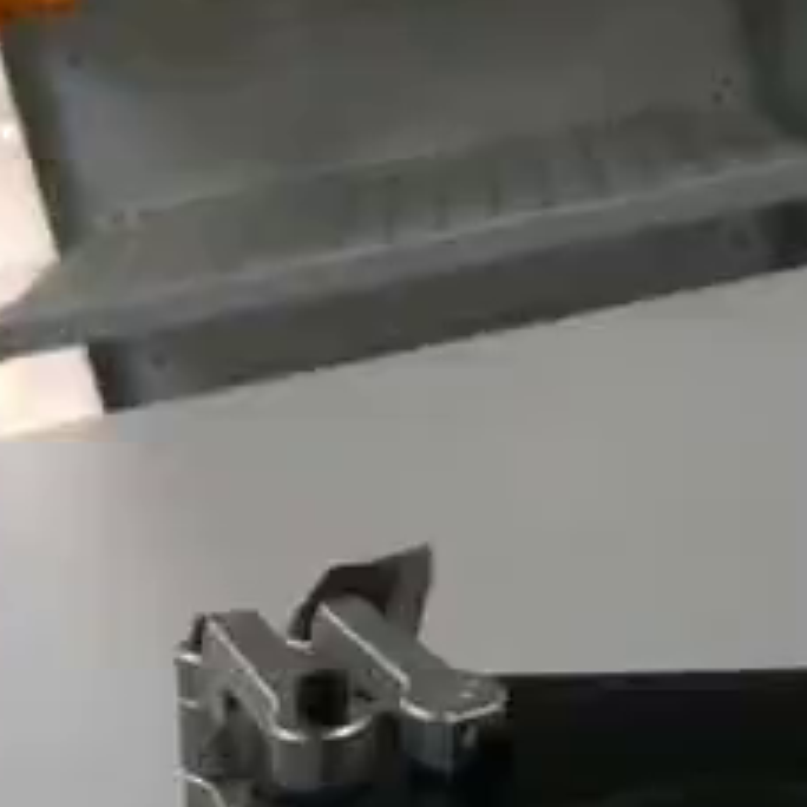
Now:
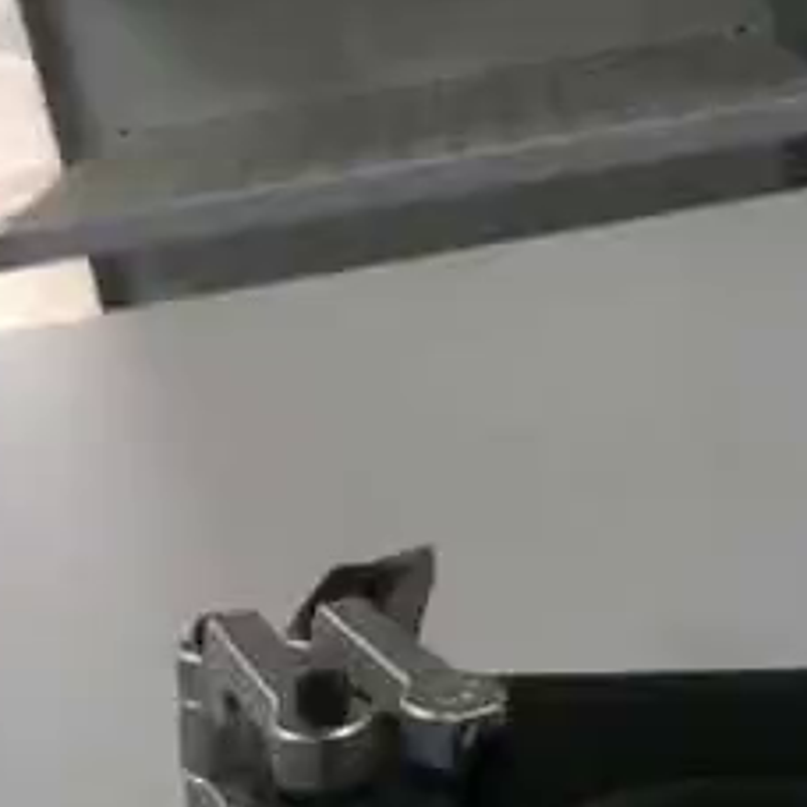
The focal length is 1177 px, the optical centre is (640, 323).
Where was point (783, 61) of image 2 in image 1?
[759, 129]
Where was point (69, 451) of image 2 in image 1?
[70, 560]
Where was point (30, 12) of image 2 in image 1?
[22, 103]
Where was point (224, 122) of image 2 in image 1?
[215, 203]
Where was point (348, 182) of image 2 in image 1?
[337, 263]
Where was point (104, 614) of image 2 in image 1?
[107, 728]
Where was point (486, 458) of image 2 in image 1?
[469, 560]
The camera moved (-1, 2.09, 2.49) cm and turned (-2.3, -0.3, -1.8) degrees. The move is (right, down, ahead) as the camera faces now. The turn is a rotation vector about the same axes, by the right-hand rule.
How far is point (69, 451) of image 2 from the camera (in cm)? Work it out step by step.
Match in image 1: (70, 560)
Lens distortion: small
With the camera's turn undone = (70, 560) rotated by (2.3, 0.3, 1.8) degrees = (75, 493)
Disparity in y = 493 − 451 = 42 px
Pixels from centre = 493 − 323 = 170 px
Depth = (focal length × move down − pixels from centre × move ahead) / disparity = (1177 × 2.09 − 170 × 2.49) / 42 = (2459.93 − 423.3) / 42 = 2036.63 / 42 = 48.5 cm
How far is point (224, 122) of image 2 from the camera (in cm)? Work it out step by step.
Match in image 1: (215, 203)
Lens distortion: small
With the camera's turn undone = (215, 203) rotated by (2.3, 0.3, 1.8) degrees = (225, 142)
Disparity in y = 142 − 122 = 20 px
Pixels from centre = 142 − 323 = -181 px
Depth = (focal length × move down − pixels from centre × move ahead) / disparity = (1177 × 2.09 − (-181) × 2.49) / 20 = (2459.93 − (-450.69)) / 20 = 2910.62 / 20 = 145.5 cm
